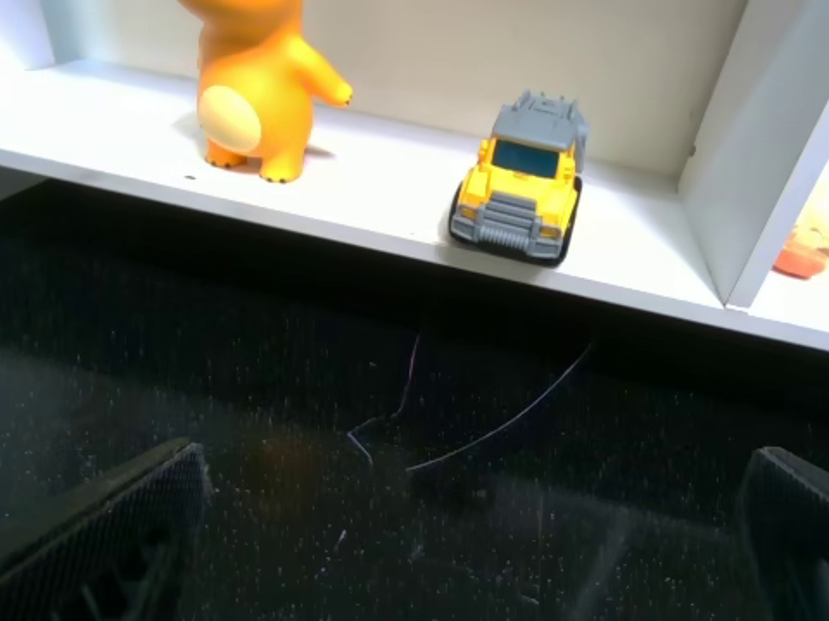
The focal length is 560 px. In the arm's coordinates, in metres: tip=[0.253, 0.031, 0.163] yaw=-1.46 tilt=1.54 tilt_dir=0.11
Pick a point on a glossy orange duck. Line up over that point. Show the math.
Glossy orange duck: at (254, 85)
Going straight down, the gripper lands: below the image
Error right in the image ≈ -0.123 m
Error up in the image ≈ 0.250 m
Image right, in the arm's axes = (cos(yaw), sin(yaw)) = (cos(-1.46), sin(-1.46)) = (0.111, -0.994)
Image up, in the arm's axes = (-sin(yaw), cos(yaw)) = (0.994, 0.111)
Move = error right × image right + error up × image up = -0.123 × (0.111, -0.994) + 0.250 × (0.994, 0.111) = (0.235, 0.150) m
New position = tip + move = (0.253, 0.031) + (0.235, 0.150) = (0.488, 0.181) m
Length of the move = √(0.235² + 0.150²) = 0.279 m
Lined up already (within 0.02 m)? 0.279 ≥ 0.02, so no
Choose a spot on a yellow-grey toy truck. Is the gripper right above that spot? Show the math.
Yellow-grey toy truck: at (522, 176)
Going straight down, the gripper lands: below the image
Error right in the image ≈ 0.024 m
Error up in the image ≈ 0.202 m
Image right, in the arm's axes = (cos(yaw), sin(yaw)) = (cos(-1.46), sin(-1.46)) = (0.111, -0.994)
Image up, in the arm's axes = (-sin(yaw), cos(yaw)) = (0.994, 0.111)
Move = error right × image right + error up × image up = 0.024 × (0.111, -0.994) + 0.202 × (0.994, 0.111) = (0.203, -0.001) m
New position = tip + move = (0.253, 0.031) + (0.203, -0.001) = (0.456, 0.030) m
Length of the move = √(0.203² + (-0.001)²) = 0.203 m
Lined up (within 0.02 m)? 0.203 ≥ 0.02, so no
